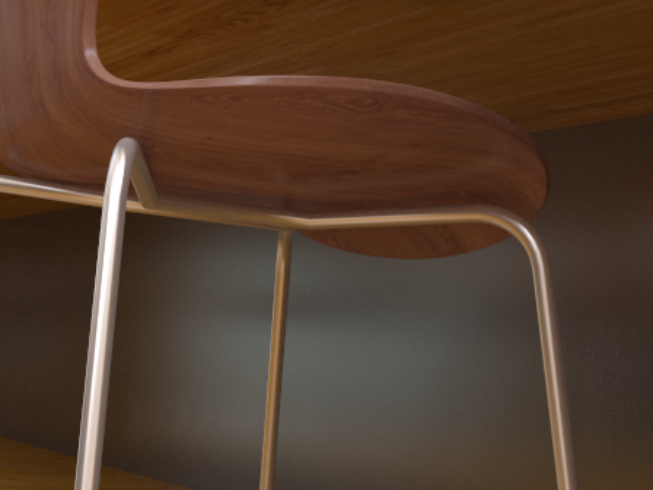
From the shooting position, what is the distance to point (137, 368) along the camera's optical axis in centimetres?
256

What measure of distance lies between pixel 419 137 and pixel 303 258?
4.42 feet

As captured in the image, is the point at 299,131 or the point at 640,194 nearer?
the point at 299,131

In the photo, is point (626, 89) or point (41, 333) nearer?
point (626, 89)

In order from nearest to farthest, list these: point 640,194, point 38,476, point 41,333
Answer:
point 640,194
point 38,476
point 41,333

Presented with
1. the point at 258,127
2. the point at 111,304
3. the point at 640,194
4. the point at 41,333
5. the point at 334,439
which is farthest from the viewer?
the point at 41,333

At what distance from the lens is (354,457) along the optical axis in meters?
1.92

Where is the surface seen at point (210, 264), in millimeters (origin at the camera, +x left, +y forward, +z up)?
(210, 2351, -35)

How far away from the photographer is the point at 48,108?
0.78 metres

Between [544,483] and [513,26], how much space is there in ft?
2.09

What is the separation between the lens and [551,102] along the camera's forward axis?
150cm

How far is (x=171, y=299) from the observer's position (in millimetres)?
2466

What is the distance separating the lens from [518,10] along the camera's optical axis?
114 cm

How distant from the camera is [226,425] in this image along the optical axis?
2242 mm

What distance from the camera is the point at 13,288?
3.19 meters

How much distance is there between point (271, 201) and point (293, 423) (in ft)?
3.94

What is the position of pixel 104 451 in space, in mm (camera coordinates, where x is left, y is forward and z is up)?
(462, 2651, -430)

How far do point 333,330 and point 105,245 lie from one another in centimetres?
136

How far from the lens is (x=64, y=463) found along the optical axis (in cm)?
262

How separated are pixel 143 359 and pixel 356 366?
0.72 metres

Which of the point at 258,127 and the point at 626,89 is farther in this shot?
the point at 626,89

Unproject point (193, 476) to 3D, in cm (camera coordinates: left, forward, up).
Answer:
(24, 232, -42)

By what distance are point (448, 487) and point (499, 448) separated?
0.37 ft
